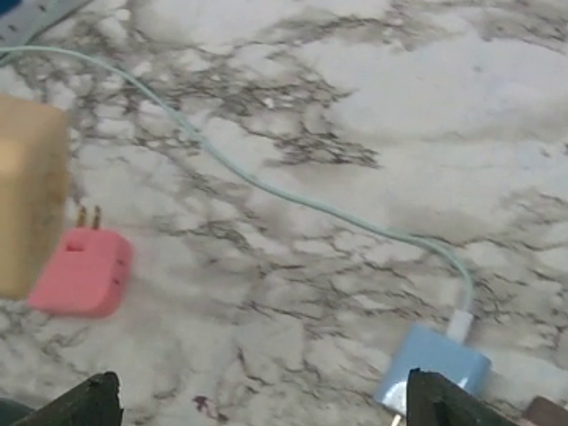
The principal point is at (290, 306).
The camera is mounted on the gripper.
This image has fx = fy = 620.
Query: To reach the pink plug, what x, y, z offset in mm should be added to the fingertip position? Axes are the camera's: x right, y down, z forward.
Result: -123, -33, 232
